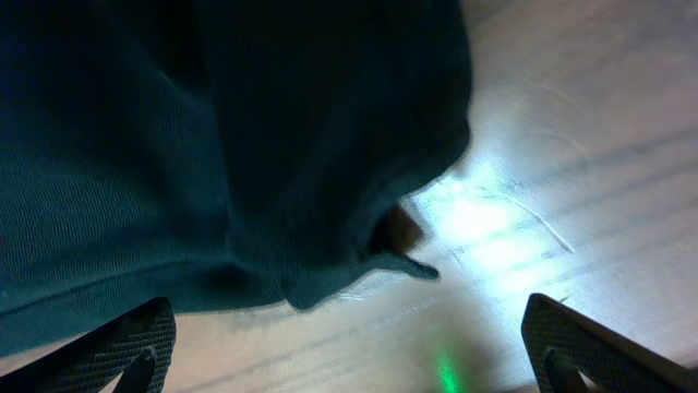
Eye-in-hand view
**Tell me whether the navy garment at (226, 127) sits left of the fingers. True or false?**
true

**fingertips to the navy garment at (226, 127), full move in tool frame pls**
left: 3.2cm, up: 4.9cm, forward: 2.0cm

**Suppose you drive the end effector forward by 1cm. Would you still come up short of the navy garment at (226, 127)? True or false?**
true

